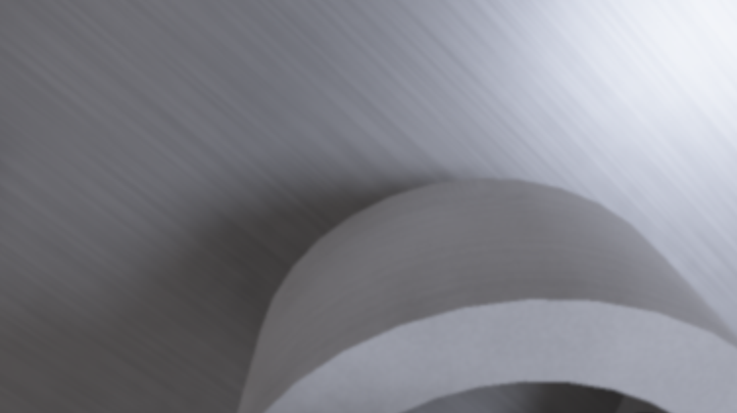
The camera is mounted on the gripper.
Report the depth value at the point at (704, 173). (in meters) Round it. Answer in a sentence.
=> From the lens, the point at (704, 173) is about 0.13 meters away.
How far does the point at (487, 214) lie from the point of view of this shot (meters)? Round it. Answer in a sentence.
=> From the viewpoint of this photo, the point at (487, 214) is 0.11 meters away.
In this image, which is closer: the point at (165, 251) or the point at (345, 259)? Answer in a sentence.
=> Comparing the point at (165, 251) with the point at (345, 259), the nearer to the camera is the point at (345, 259).
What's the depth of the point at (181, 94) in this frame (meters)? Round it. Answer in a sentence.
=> From the viewpoint of this photo, the point at (181, 94) is 0.12 meters away.
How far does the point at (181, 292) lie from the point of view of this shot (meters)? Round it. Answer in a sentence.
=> The point at (181, 292) appears at a camera distance of 0.14 meters.
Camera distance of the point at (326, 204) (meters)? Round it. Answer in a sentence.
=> The distance from the camera to the point at (326, 204) is 0.13 meters.
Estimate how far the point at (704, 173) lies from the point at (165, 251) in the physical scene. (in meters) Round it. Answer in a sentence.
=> The point at (704, 173) lies at a distance from the point at (165, 251) of about 0.11 meters.
